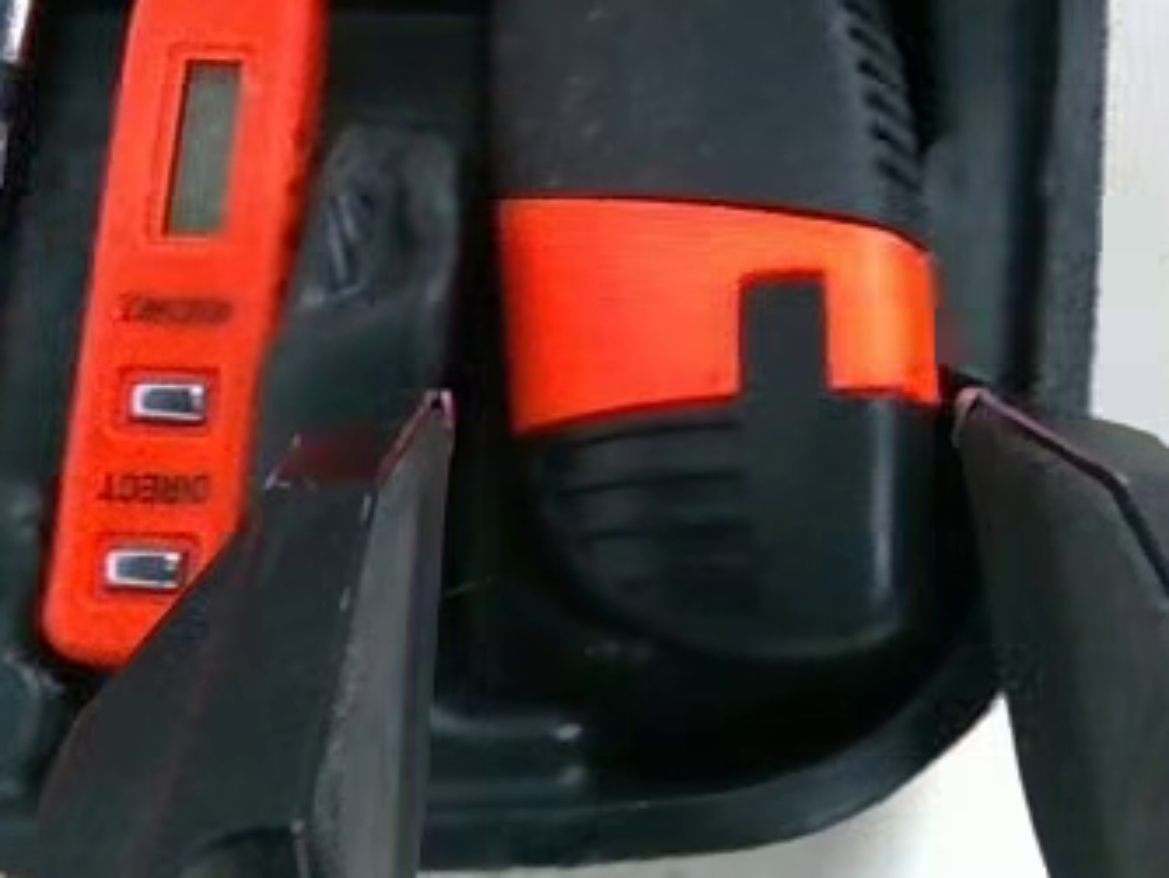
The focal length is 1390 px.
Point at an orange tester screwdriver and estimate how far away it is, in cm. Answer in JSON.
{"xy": [215, 134], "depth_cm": 11.9}
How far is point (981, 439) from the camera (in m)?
0.103
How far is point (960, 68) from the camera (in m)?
0.115
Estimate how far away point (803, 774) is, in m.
0.096
